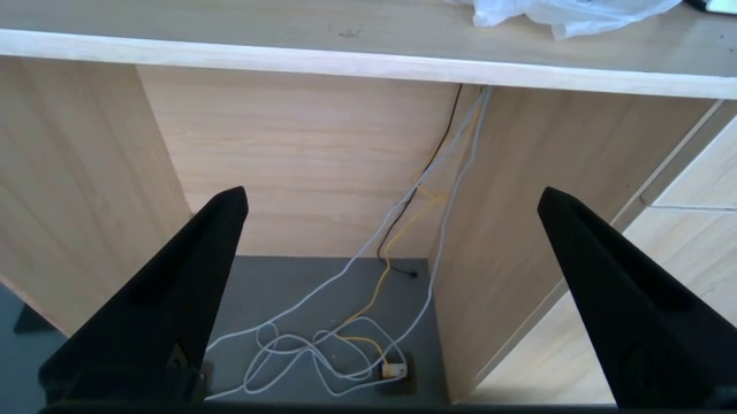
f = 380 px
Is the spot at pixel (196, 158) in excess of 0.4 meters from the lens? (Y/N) Y.
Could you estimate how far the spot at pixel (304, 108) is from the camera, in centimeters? Roughly 85.3 centimeters.
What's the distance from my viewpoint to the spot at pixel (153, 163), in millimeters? The depth is 860 millimeters.
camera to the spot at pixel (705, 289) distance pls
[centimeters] Approximately 54.4 centimeters.
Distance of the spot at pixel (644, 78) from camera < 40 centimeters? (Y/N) Y.
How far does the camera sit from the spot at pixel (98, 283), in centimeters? It's about 68.3 centimeters away.
